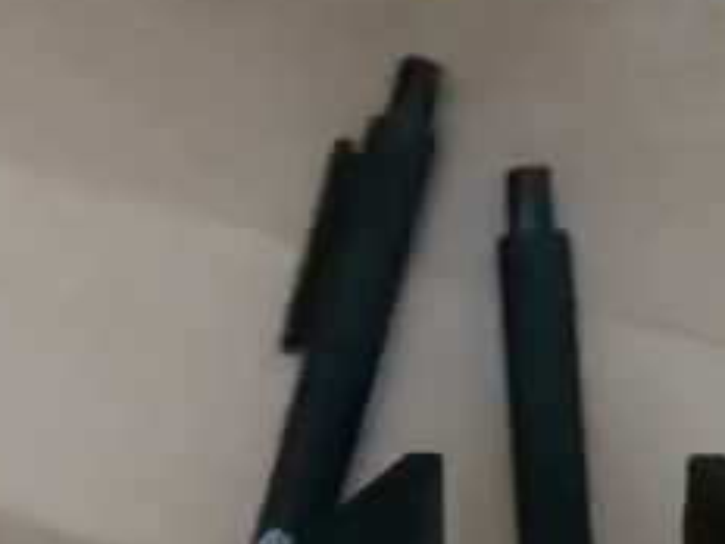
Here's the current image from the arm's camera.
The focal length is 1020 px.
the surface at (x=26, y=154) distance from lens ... 0.150 meters
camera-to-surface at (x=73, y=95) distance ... 0.151 meters
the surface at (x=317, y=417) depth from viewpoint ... 0.133 meters
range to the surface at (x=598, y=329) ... 0.137 meters
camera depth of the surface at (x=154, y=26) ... 0.152 meters
